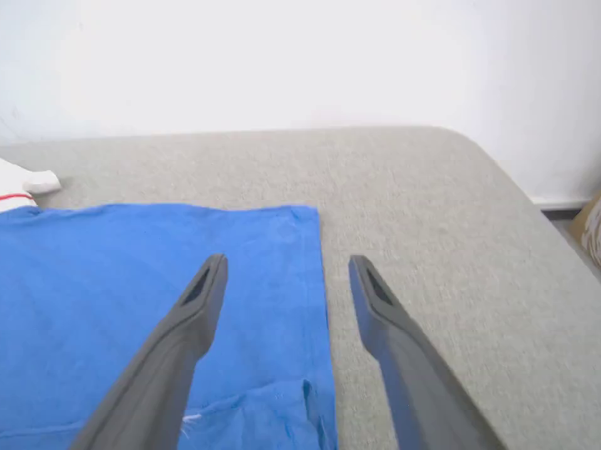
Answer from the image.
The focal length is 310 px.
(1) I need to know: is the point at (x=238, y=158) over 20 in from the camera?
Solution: nope
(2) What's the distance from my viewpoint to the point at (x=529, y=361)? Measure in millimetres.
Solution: Roughly 222 mm.
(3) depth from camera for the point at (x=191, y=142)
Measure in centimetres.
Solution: It's about 41.1 cm away.
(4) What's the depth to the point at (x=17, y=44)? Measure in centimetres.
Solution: I'd say 46.6 cm.
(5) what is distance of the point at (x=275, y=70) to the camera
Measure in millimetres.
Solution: It's 529 mm away.
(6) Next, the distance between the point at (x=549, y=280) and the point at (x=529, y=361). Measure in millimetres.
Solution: roughly 88 mm
